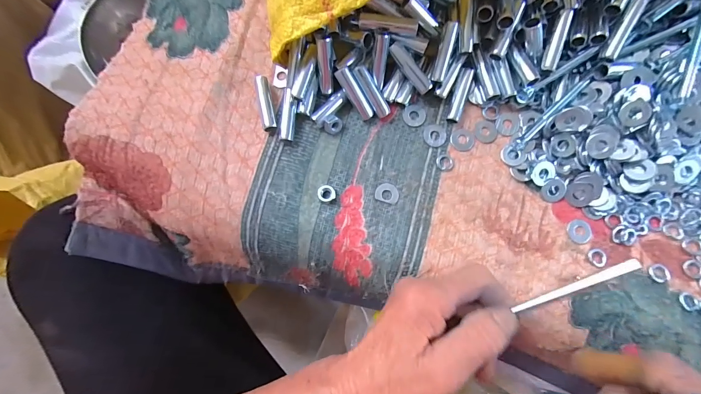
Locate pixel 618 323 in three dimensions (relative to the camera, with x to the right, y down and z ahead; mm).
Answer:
(192, 91, 229)

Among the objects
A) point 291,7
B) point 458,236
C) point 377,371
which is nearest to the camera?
point 377,371

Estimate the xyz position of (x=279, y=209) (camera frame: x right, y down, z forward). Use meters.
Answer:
(-0.054, 0.009, 0.244)

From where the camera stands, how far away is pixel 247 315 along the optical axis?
2.349 ft

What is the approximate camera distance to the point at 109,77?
267mm

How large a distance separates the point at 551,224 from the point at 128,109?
34.3cm

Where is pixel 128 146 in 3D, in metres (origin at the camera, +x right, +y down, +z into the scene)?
(-0.173, -0.039, 0.249)

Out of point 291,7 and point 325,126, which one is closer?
point 291,7

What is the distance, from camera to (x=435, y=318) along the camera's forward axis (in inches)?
7.22

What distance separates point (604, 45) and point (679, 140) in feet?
0.298

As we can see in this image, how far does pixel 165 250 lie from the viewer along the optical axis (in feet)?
0.911

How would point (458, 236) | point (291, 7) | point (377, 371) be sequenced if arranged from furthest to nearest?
point (458, 236), point (291, 7), point (377, 371)

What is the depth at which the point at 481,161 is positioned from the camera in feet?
0.841

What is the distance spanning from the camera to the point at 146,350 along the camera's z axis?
297mm

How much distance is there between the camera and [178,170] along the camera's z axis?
0.807ft

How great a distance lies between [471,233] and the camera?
0.788ft

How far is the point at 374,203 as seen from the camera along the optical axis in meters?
0.248

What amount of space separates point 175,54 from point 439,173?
0.238m

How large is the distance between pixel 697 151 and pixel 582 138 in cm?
8.1

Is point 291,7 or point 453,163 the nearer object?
point 291,7

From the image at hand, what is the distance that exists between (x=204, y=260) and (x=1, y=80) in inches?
21.37

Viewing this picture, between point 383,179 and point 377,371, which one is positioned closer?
point 377,371

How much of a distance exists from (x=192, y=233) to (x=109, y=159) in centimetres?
8.5
